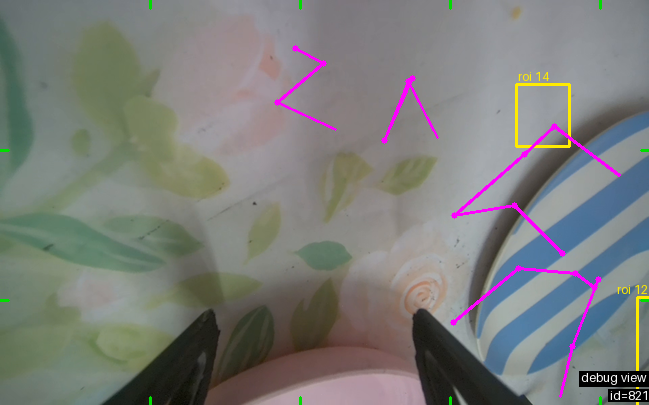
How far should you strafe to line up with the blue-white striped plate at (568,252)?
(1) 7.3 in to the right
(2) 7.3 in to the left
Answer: (1) 7.3 in to the right
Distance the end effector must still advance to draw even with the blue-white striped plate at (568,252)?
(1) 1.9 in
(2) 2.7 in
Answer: (2) 2.7 in
